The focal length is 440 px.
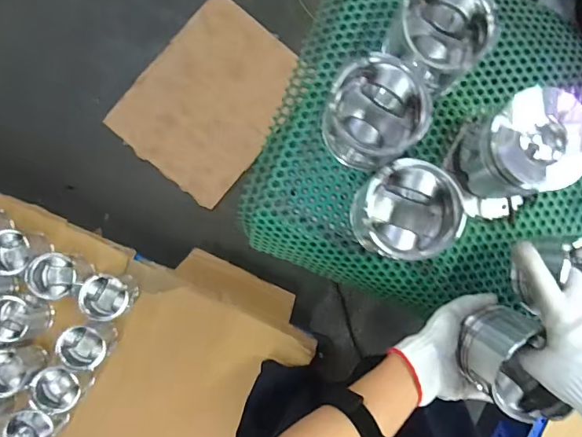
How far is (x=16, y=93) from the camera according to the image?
142.0 cm

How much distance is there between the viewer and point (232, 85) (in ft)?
4.414

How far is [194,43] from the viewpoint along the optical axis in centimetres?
131.2

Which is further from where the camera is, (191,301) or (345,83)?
(191,301)

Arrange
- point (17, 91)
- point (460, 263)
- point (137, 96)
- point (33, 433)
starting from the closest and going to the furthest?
point (460, 263) < point (33, 433) < point (137, 96) < point (17, 91)

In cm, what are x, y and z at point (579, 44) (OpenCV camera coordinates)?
(34.0, -20.3, 50.8)

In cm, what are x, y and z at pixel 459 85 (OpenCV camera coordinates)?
(19.1, -14.9, 49.4)

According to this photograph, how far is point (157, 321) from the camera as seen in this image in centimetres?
97.2

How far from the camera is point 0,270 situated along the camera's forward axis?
930 millimetres

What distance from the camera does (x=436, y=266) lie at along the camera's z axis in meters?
0.482

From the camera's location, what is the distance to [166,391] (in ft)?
3.245

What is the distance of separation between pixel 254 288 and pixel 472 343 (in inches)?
29.44

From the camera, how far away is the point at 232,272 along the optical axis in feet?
3.731

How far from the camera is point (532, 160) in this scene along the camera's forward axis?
0.408 m

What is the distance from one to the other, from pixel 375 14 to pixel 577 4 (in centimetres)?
24.2

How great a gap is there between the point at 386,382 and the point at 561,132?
11.24 inches

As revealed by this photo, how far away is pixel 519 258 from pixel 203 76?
1.133 meters

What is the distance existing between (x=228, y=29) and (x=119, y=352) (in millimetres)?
924

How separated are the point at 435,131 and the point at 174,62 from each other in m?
1.007

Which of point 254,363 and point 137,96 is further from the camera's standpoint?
point 137,96

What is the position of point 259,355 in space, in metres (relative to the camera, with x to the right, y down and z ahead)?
(-0.068, 0.310, 0.971)

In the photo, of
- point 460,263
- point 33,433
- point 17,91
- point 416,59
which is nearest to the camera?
point 416,59

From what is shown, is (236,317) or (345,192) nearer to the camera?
(345,192)
